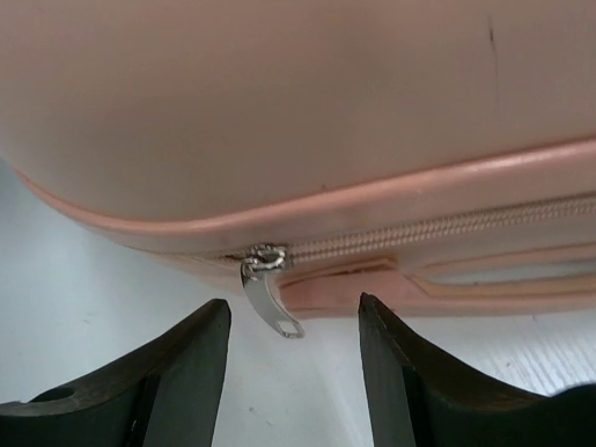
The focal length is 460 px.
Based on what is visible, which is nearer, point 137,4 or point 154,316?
point 137,4

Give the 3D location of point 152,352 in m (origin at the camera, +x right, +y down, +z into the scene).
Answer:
(-0.031, 0.028, 0.098)

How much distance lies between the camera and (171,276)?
0.925 feet

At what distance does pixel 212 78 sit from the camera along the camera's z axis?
0.317ft

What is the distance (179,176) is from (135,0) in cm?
4.3

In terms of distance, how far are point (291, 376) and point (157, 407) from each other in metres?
0.169

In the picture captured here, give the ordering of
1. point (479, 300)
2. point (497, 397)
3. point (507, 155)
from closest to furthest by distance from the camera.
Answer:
point (497, 397)
point (507, 155)
point (479, 300)

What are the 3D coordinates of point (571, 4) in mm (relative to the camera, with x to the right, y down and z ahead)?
(51, -41, 85)

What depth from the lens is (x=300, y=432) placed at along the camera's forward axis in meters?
0.228

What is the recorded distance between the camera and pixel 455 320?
0.765 ft

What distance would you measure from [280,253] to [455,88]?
0.068 m

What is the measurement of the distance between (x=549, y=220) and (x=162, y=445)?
0.118m

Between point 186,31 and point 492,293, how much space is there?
150mm

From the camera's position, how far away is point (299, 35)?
0.294 ft

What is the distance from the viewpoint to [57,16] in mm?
90

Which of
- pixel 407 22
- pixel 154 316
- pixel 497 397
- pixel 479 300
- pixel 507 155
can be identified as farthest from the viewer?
pixel 154 316

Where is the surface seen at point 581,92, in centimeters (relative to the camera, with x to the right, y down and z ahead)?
(6.2, -2.9, 9.9)

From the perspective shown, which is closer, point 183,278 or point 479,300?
point 479,300

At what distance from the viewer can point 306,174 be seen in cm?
11.7

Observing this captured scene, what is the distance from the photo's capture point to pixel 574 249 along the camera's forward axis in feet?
0.535

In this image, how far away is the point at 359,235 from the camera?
0.136 m

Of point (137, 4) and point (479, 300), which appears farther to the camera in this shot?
point (479, 300)
